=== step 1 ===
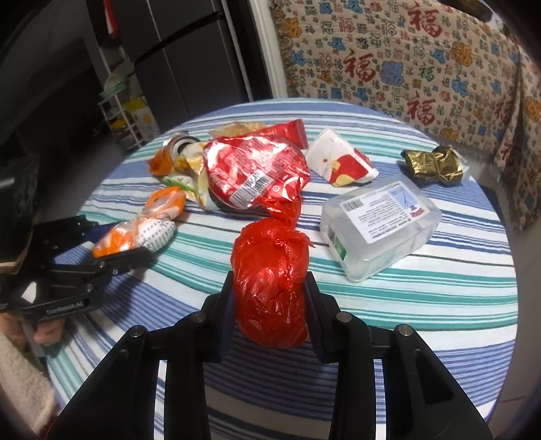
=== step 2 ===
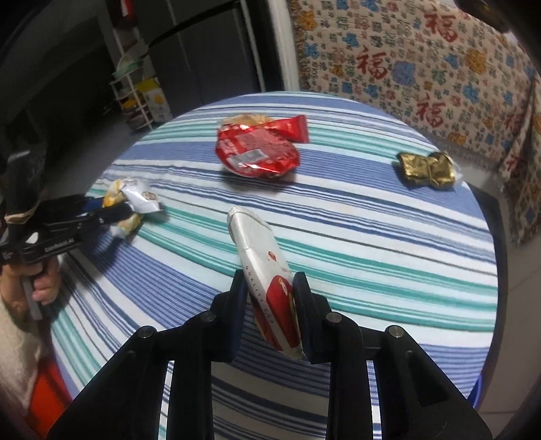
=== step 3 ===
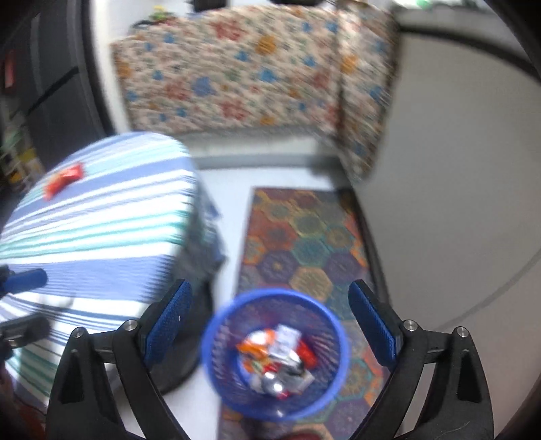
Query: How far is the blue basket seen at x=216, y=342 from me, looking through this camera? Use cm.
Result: 35.3
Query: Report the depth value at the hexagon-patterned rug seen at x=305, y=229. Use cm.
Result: 79.9
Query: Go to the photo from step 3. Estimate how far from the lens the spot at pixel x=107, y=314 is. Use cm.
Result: 14.8
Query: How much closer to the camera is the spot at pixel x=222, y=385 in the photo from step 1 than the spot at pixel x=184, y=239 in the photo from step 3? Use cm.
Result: 12.7
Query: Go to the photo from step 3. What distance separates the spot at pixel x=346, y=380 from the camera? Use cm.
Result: 44.5
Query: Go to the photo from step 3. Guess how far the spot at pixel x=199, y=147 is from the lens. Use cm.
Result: 95.1
